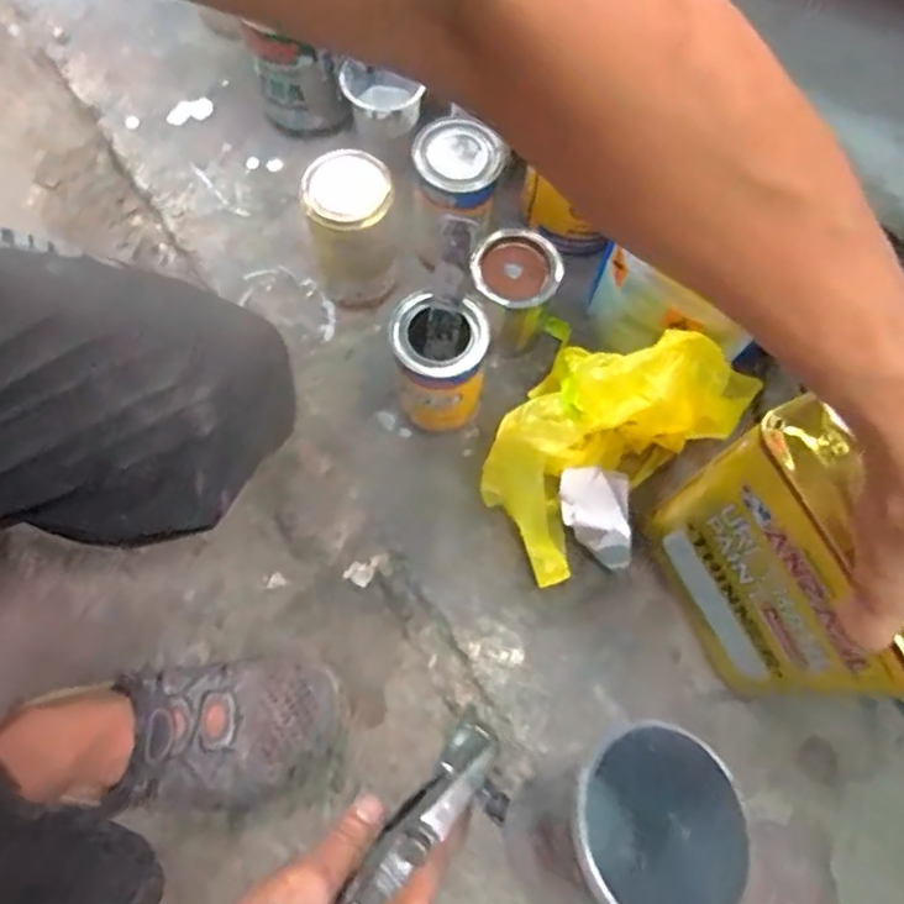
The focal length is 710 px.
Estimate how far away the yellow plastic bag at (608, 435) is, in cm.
58.7
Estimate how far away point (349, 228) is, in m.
0.591
